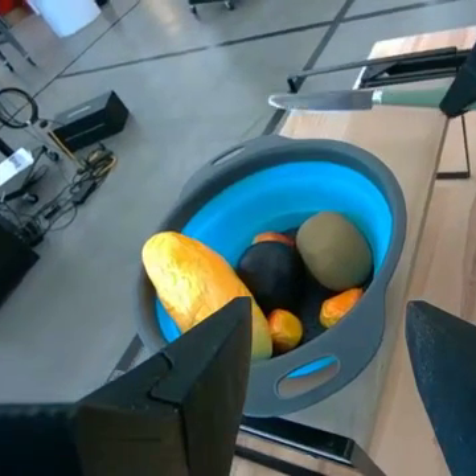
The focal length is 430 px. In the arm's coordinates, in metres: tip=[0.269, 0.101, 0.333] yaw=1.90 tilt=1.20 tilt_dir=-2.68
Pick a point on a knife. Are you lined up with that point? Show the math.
Knife: at (356, 99)
Going straight down, the gripper lands: below the image
Offset right in the image: about 0.021 m
Offset up in the image: about 0.324 m
Image right, in the arm's axes = (cos(yaw), sin(yaw)) = (cos(1.90), sin(1.90)) = (-0.323, 0.946)
Image up, in the arm's axes = (-sin(yaw), cos(yaw)) = (-0.946, -0.323)
Move = offset right * image right + offset up * image up = 0.021 * (-0.323, 0.946) + 0.324 * (-0.946, -0.323) = (-0.313, -0.085) m
New position = tip + move = (0.269, 0.101) + (-0.313, -0.085) = (-0.044, 0.016) m
Distance to move = sqrt((-0.313)^2 + (-0.085)^2) = 0.324 m
Lined up (within 0.02 m)? 0.324 >= 0.02, so no
